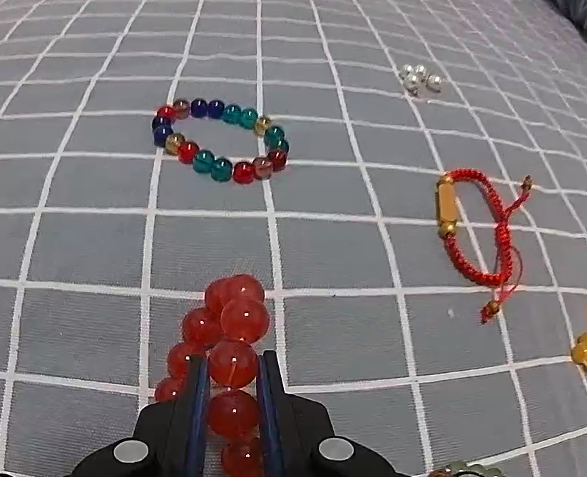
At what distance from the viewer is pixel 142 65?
249 millimetres

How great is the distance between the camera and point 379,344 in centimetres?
15.9

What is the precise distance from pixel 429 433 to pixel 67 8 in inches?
15.52

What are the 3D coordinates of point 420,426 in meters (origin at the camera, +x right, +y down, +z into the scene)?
(0.047, 0.066, 0.143)

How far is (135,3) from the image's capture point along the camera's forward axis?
319mm

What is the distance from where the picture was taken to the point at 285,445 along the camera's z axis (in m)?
0.081

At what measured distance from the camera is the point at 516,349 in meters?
0.170

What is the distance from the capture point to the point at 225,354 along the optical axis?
0.117 m

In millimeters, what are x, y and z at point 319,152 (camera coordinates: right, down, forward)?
(13, -43, 219)

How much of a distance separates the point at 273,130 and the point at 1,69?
19.2cm

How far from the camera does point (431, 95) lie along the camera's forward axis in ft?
0.934

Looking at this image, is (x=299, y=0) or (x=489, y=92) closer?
(x=489, y=92)

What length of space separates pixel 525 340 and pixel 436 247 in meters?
0.060

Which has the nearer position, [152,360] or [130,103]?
[152,360]

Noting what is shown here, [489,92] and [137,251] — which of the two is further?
[489,92]

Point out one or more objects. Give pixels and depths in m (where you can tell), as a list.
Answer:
- grey checked bed (63, 197): 0.171 m
- red bead bracelet (231, 368)
- gold tube (447, 202): 0.206 m
- multicoloured bead bracelet (222, 141)

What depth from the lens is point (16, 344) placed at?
130mm

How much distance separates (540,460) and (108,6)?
41.8 centimetres
